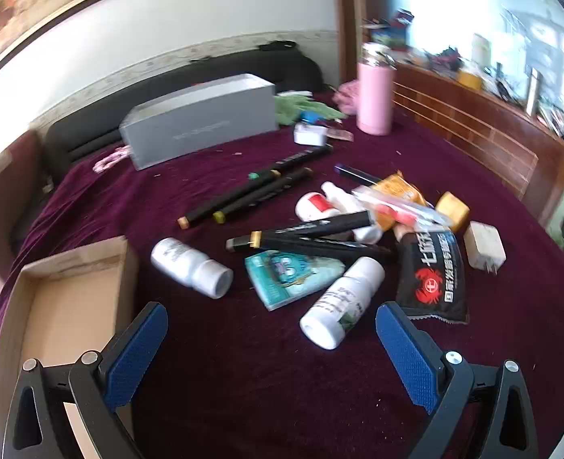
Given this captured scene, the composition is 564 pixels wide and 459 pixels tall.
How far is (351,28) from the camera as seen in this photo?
3.780 ft

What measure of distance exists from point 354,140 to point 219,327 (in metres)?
0.373

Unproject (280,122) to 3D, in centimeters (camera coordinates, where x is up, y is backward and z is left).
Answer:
(21.9, -47.5, 0.0)

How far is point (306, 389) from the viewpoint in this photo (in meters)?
0.148

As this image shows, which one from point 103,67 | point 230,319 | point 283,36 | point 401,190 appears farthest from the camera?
point 283,36

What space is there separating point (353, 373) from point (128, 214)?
338mm

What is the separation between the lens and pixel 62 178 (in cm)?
101.0

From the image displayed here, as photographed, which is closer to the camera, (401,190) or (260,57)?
(401,190)

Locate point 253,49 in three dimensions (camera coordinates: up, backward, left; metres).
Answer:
(1.172, -1.291, 0.165)

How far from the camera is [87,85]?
3.302 feet

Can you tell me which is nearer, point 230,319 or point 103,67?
point 230,319

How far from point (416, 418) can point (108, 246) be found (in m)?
0.318

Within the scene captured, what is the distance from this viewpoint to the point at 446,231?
18.2 centimetres

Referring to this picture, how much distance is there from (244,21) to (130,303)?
1.705 m

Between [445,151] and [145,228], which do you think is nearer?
[145,228]

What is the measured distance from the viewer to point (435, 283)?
0.516ft

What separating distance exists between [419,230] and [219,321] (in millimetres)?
192

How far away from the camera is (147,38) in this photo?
1.004 metres

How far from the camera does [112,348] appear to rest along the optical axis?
6.3 centimetres

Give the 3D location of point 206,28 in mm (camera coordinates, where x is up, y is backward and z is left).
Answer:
(1260, -1110, 449)

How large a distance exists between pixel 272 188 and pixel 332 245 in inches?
4.91

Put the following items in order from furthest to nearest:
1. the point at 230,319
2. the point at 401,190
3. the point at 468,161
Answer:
the point at 468,161, the point at 401,190, the point at 230,319

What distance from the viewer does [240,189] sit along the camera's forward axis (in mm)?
299
